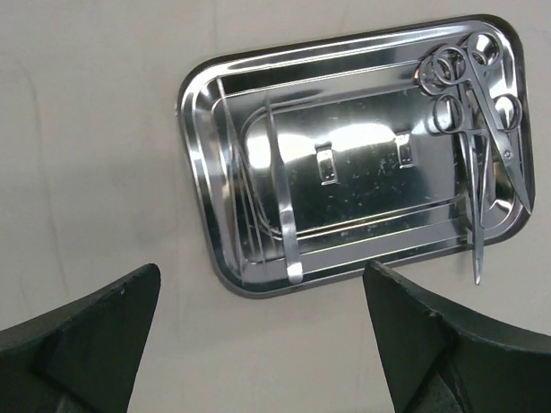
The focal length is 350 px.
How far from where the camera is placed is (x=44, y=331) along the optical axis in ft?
0.264

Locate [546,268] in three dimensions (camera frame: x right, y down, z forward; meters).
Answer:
(0.221, 0.050, 0.277)

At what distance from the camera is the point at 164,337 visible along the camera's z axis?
0.825ft

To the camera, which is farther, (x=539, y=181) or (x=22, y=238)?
(x=539, y=181)

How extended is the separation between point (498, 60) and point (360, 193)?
138mm

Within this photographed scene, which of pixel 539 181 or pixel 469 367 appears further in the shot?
pixel 539 181

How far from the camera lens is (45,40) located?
0.223 m

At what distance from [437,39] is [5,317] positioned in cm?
35.7

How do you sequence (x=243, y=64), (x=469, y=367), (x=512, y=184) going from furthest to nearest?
(x=512, y=184) > (x=243, y=64) > (x=469, y=367)

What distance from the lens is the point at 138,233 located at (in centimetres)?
24.1

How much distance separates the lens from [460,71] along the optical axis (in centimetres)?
24.7

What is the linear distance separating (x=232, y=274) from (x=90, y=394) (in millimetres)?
156

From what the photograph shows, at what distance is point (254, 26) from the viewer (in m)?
0.235

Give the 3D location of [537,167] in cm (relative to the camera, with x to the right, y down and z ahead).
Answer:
(20.4, -3.0, 26.6)

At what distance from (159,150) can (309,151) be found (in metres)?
0.102

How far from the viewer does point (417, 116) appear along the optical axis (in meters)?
0.251

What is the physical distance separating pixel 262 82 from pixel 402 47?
10.2cm

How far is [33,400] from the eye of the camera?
0.233 feet

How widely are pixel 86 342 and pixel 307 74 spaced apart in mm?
208

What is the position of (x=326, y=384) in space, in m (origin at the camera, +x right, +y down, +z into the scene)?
(0.040, 0.139, 0.268)

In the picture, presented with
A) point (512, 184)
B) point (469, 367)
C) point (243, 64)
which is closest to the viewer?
point (469, 367)

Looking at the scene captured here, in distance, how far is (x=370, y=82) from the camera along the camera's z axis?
9.64 inches
